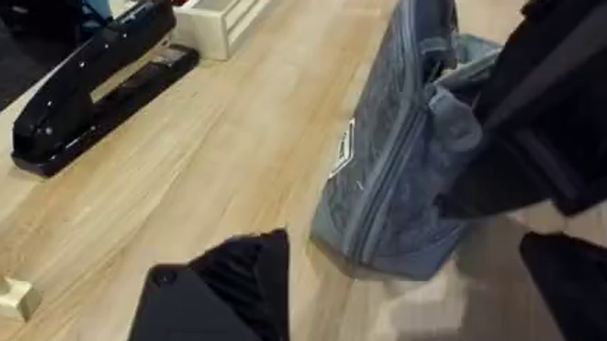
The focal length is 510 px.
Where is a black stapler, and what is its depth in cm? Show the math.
Location: (128, 63)
Edge pixels: (12, 152), (172, 29)
Span in pixels = √((172 - 12)² + (152 - 29)²) = 202 px
Actual span ≈ 16.5 cm
Distance = focal length · actual span / span in pixels = 510 · 16.5 / 202 = 41.7 cm
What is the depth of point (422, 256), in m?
0.272
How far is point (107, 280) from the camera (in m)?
0.291
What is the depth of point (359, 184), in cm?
26.5
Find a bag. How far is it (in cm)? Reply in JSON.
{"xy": [412, 137], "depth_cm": 24.7}
